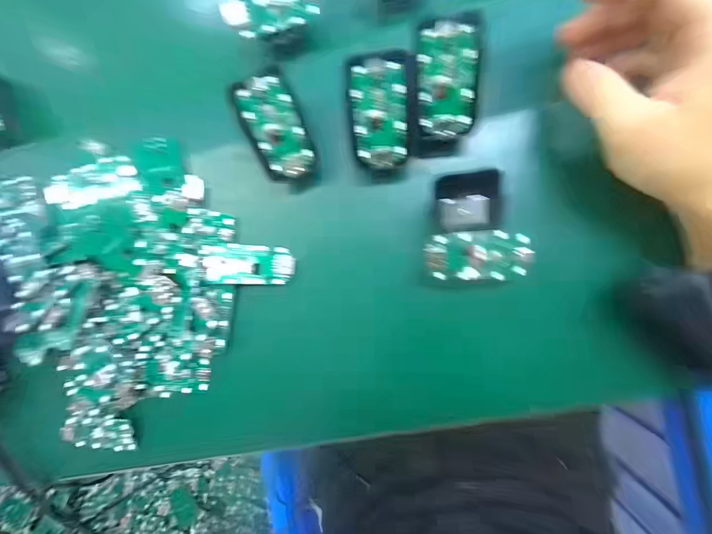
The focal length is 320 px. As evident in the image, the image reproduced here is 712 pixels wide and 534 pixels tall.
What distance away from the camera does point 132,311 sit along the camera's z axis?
246 mm

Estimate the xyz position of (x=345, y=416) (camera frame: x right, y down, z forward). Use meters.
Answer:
(-0.009, 0.125, 0.263)

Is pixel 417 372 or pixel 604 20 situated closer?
pixel 604 20

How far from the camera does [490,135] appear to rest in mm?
264

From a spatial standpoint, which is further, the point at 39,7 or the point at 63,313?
the point at 39,7

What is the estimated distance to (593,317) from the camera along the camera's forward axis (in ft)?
0.729

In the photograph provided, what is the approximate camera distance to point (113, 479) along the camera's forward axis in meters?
0.474

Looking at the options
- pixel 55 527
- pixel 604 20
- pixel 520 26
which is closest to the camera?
pixel 604 20

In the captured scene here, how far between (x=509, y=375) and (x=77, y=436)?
0.370 meters

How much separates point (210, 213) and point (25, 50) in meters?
0.761

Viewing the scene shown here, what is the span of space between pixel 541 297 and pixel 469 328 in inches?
2.48

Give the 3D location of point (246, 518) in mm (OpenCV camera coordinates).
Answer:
(-156, 359, 450)

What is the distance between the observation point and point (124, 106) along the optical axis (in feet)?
2.636

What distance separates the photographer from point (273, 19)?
0.752ft

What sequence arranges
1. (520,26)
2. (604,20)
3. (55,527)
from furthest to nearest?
(55,527) → (520,26) → (604,20)

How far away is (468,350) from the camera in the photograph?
27.5 cm

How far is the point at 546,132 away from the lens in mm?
240

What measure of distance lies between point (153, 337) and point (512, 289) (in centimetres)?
29.5

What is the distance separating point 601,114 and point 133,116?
1.024 metres

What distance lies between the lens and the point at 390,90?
206mm

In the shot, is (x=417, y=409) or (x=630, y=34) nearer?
(x=630, y=34)

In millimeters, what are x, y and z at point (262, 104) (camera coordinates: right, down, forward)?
(-64, -112, 216)

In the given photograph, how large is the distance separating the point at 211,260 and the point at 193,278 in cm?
2.1
